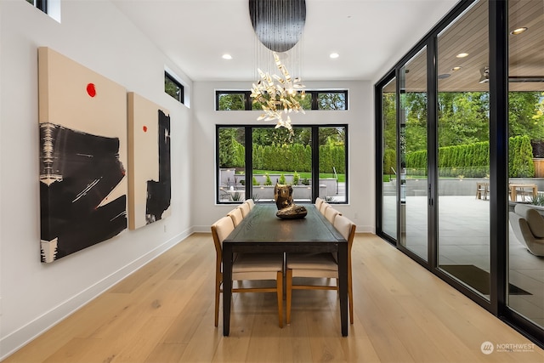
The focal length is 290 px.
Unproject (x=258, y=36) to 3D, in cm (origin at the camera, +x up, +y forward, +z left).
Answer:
(188, 379, 17)

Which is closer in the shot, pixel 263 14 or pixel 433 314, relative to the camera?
pixel 433 314

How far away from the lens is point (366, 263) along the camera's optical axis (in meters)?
4.05

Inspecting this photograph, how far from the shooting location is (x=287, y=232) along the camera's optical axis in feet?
8.29

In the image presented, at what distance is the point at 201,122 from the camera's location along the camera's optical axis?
6.08 metres

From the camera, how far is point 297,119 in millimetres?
6051

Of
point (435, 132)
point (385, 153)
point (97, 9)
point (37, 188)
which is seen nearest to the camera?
point (37, 188)

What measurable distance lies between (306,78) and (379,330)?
4.77 m

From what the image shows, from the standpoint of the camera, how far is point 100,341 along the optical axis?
2158 millimetres

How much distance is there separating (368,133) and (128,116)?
447cm

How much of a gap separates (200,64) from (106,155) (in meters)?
2.73

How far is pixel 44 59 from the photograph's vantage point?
225 cm

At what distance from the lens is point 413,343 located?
2.12m

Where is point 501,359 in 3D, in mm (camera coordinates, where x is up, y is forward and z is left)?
(-1180, 1941, -1521)

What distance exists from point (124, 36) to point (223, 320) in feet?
11.0

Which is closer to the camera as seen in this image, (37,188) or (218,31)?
(37,188)

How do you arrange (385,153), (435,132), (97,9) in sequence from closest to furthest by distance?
(97,9) → (435,132) → (385,153)

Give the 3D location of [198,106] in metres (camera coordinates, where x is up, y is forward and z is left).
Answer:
(1.55, 6.05, 1.52)

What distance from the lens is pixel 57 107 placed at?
234 cm

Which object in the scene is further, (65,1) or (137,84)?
(137,84)

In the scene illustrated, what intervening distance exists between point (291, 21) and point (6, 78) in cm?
281

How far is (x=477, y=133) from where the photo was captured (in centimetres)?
284

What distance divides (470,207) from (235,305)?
254cm
